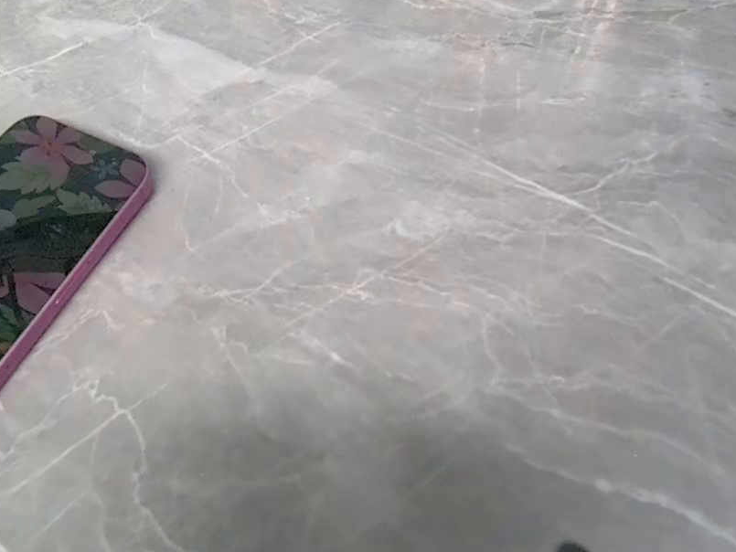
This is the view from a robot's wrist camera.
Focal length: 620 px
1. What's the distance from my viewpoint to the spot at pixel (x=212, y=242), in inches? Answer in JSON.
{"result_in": 8.5}
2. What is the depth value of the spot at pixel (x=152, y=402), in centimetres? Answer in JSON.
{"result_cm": 18.2}
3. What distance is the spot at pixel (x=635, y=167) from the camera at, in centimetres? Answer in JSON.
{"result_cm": 25.2}
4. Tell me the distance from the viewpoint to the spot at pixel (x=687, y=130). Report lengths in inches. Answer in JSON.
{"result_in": 10.4}
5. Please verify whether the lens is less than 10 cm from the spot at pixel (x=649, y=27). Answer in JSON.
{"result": false}
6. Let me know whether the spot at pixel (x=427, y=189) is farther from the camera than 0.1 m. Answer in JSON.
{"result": true}
